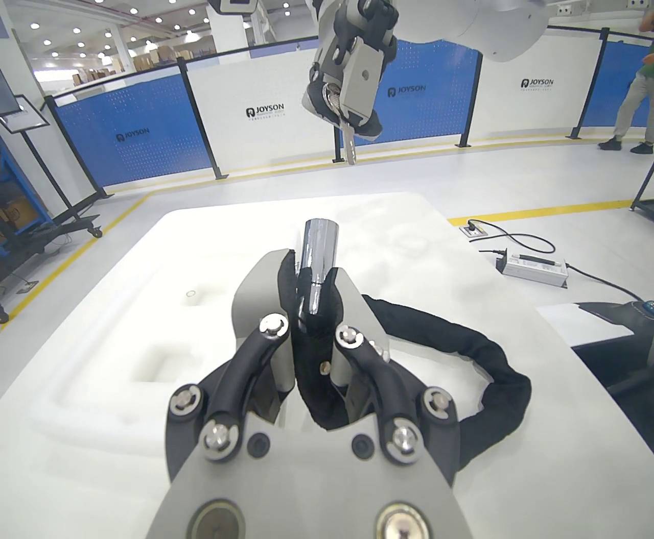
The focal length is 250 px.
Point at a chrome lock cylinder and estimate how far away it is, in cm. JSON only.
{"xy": [319, 241], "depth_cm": 12.9}
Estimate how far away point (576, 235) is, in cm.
135.2
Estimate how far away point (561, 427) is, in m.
0.173
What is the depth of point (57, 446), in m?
0.191
